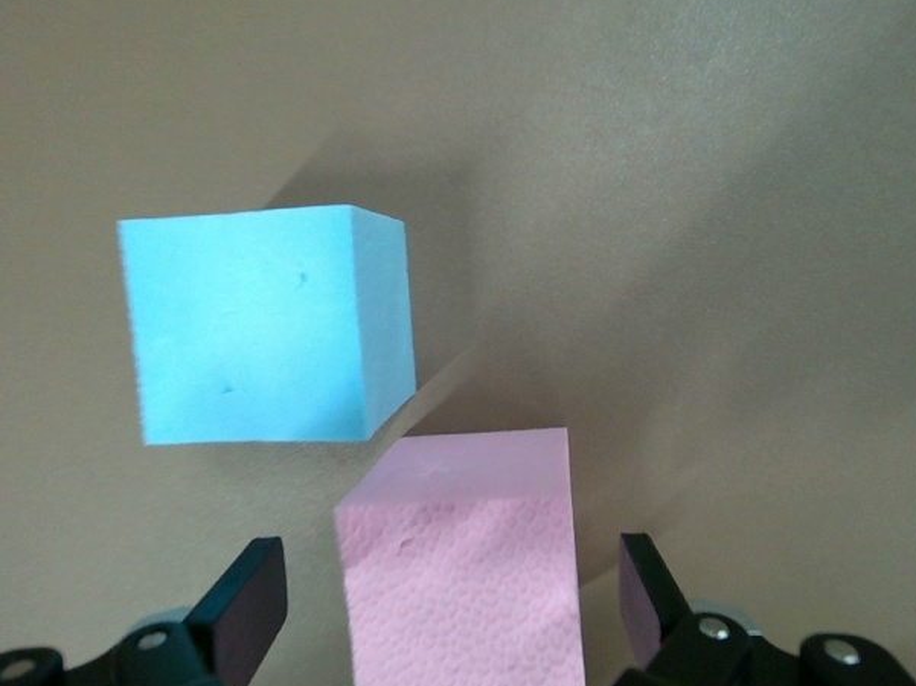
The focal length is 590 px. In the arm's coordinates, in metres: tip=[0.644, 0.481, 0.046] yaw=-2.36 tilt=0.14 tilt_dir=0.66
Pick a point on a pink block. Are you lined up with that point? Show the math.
Pink block: at (467, 566)
Spot straight below the gripper: (452, 548)
Offset right in the image ≈ 0.008 m
Offset up in the image ≈ 0.004 m
Image right, in the arm's axes = (cos(yaw), sin(yaw)) = (cos(-2.36), sin(-2.36)) = (-0.710, -0.704)
Image up, in the arm's axes = (-sin(yaw), cos(yaw)) = (0.704, -0.710)
Move = offset right × image right + offset up × image up = 0.008 × (-0.710, -0.704) + 0.004 × (0.704, -0.710) = (-0.003, -0.008) m
Target = tip + move = (0.644, 0.481) + (-0.003, -0.008) = (0.641, 0.473) m
Distance to move = √((-0.003)² + (-0.008)²) = 0.009 m
Lined up (within 0.02 m)? 0.009 < 0.02, so yes
